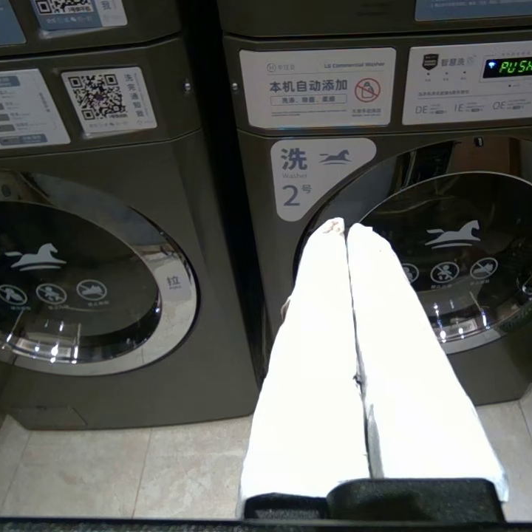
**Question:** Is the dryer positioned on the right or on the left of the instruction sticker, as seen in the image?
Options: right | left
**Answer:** right

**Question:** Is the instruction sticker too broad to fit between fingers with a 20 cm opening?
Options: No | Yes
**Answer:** No

